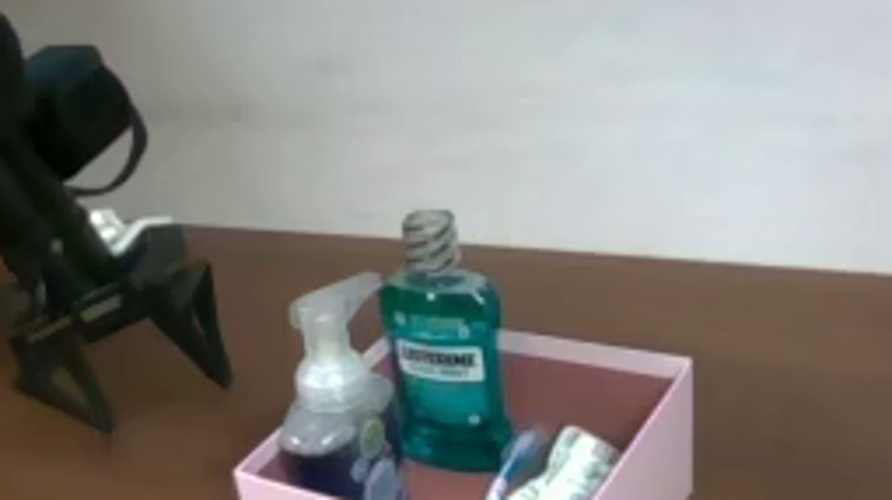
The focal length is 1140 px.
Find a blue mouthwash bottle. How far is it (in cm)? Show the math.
Pixel: (442, 302)
Opposite edges: (393, 347), (498, 336)
Size in pixels = √((498 - 393)² + (347 - 336)²) = 106 px
True size ≈ 6.5 cm
Depth = focal length × true size / size in pixels = 1140 × 6.5 / 106 = 69.9 cm
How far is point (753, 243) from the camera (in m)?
0.926
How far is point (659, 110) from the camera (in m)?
0.911
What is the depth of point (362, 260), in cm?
107.9
